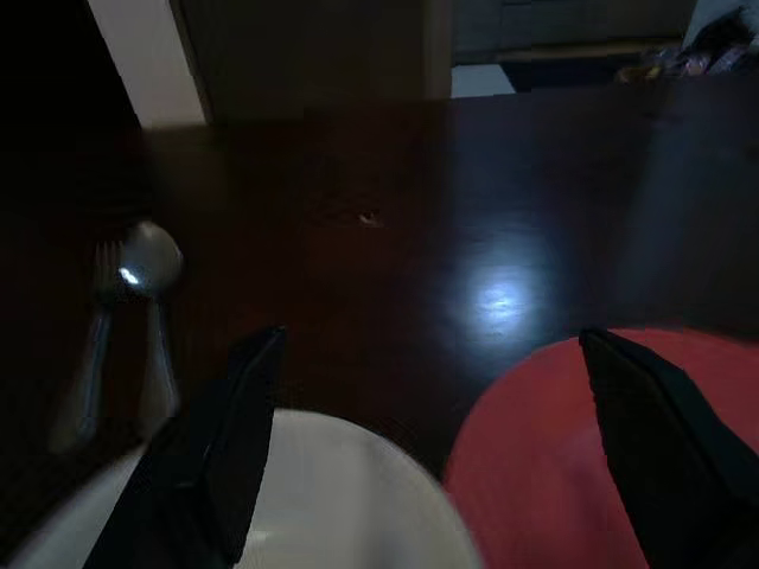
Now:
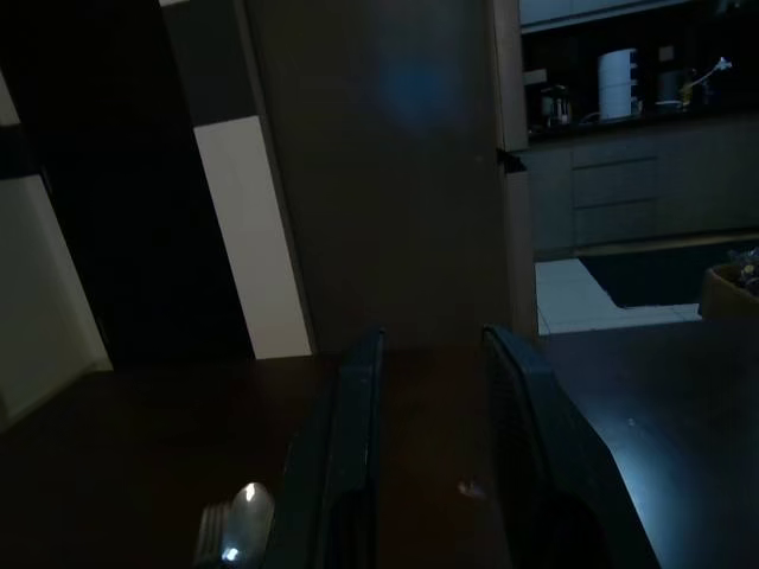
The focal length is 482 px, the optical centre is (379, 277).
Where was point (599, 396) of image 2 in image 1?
[491, 145]
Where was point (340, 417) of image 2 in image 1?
on the gripper
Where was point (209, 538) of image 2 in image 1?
[109, 271]
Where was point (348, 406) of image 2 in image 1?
on the gripper
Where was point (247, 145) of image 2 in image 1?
out of view
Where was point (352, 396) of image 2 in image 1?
on the gripper
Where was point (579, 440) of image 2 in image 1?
on the gripper
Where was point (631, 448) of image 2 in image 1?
[512, 182]
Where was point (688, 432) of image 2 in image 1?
[563, 167]
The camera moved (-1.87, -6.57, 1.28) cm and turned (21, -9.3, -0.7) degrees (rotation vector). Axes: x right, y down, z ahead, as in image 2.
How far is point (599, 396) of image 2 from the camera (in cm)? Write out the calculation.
Same point in image 1: (491, 145)
Lens distortion: small
Corrected for the turn = (491, 145) rotated by (-21, 9.3, 0.7) degrees = (574, 325)
Disparity in y = 325 - 396 = -71 px
Pixels from centre = 325 - 277 = 48 px
Depth = (focal length * move down - pixels from centre * move ahead) / disparity = (482 * (-6.57) - 48 * 1.28) / (-71) = (-3166.74 - 61.44) / (-71) = -3228.18 / (-71) = 45.5 cm
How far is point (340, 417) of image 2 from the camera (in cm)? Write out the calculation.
Same point in image 1: it moves with the camera, so can't triangulate
Estimated depth: about 7.5 cm
